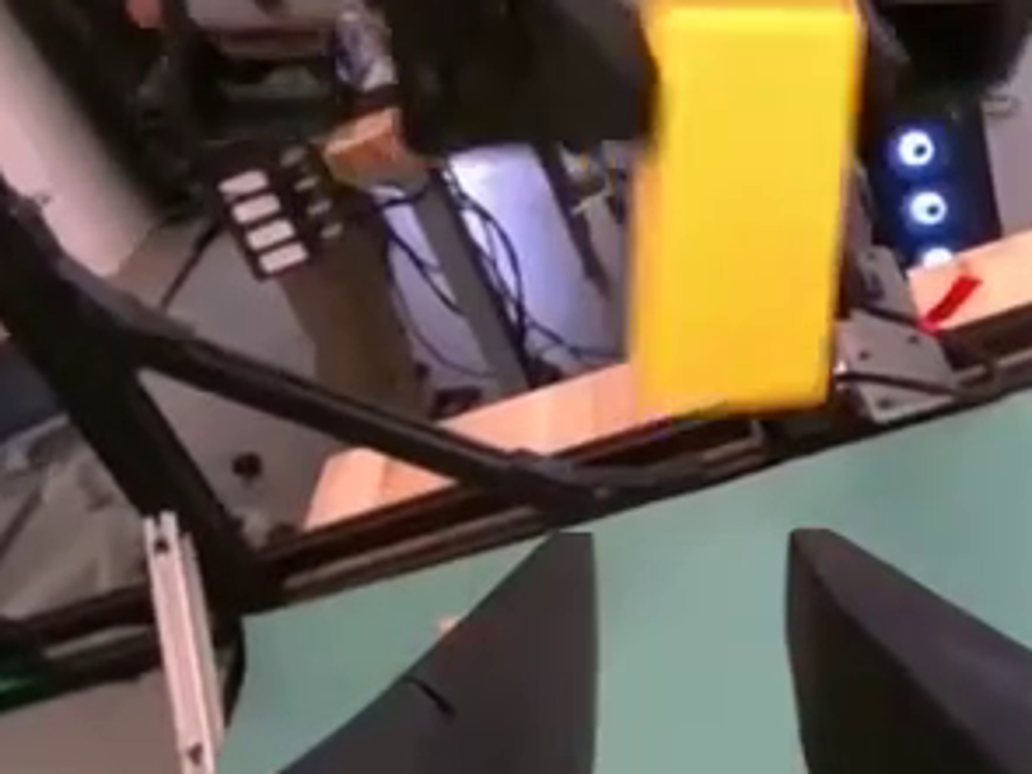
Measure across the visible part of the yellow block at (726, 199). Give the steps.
Actual size ≈ 3.1 cm
Endpoints: (635, 196), (848, 203)
Size in the image = √((848 - 635)² + (203 - 196)²) = 213 px
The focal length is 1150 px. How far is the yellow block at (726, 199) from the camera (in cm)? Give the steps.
Depth = focal length · actual size / size in the image = 1150 · 3.1 / 213 = 16.7 cm
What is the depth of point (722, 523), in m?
0.644
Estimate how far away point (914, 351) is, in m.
0.654
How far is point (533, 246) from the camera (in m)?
2.203
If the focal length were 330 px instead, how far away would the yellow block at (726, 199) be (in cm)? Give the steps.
Depth = focal length · actual size / size in the image = 330 · 3.1 / 213 = 4.8 cm
